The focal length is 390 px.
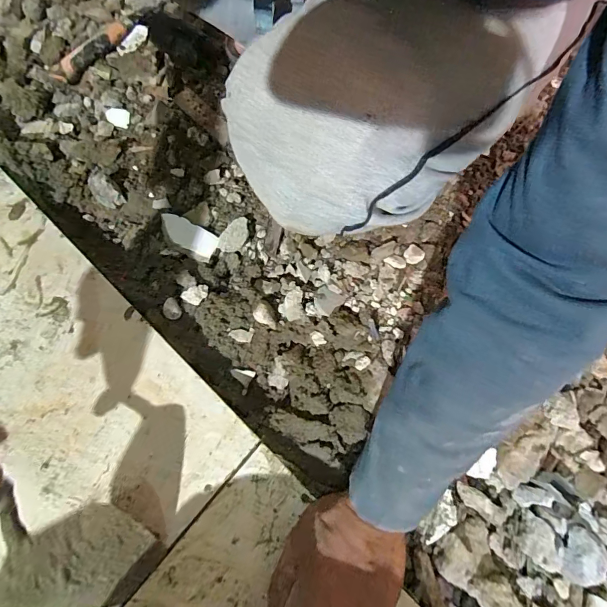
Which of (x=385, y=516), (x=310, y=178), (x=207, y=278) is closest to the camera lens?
(x=310, y=178)

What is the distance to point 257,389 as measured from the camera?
0.468 metres

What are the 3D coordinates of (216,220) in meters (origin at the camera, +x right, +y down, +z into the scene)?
(-0.116, -0.114, 0.519)

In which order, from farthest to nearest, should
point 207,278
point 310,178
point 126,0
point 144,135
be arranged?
1. point 126,0
2. point 144,135
3. point 207,278
4. point 310,178

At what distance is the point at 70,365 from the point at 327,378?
275 millimetres

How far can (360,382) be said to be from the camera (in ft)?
1.432

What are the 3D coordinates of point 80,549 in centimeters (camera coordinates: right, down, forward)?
(-16.3, 17.6, 32.1)

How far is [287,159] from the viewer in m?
0.191

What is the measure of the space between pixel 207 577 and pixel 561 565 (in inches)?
12.57

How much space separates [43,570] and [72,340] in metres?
0.213

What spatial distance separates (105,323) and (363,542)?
33.1cm

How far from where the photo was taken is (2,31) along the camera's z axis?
696mm

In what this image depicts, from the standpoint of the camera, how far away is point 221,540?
1.270 ft

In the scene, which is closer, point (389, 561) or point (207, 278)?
point (389, 561)

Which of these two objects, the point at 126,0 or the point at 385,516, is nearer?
the point at 385,516

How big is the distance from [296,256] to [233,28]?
1.104 feet

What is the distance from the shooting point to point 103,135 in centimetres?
60.3

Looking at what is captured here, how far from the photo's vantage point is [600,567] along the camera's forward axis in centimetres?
38.2

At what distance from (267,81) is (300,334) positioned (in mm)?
329

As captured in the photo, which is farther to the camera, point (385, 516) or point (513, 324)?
point (385, 516)

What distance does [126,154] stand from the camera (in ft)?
1.865

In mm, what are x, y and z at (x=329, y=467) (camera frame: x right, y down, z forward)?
(26, 155, 412)

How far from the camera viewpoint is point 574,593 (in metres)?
0.396
